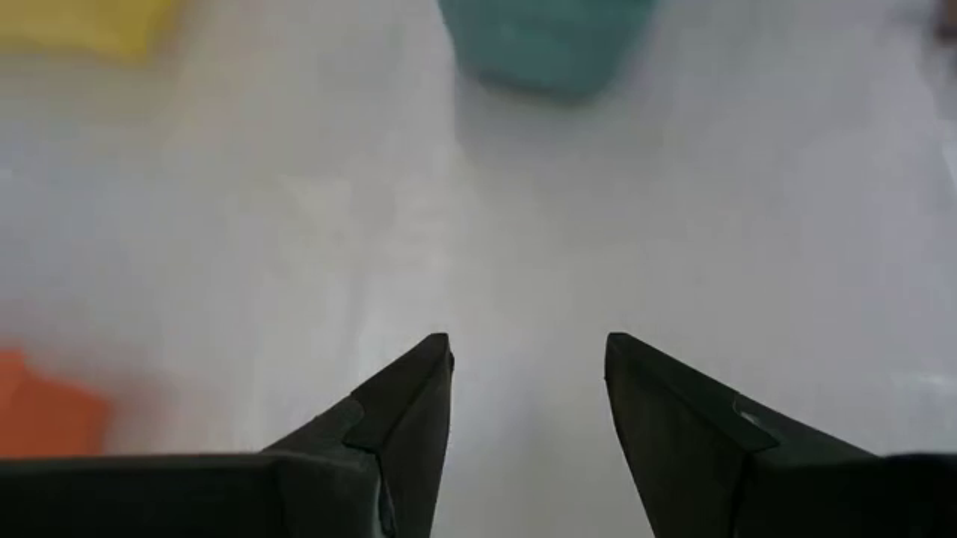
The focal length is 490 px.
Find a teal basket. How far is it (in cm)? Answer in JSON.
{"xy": [546, 45], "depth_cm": 20.6}
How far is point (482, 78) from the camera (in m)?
0.24
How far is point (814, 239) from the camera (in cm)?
20.5
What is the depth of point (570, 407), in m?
0.18
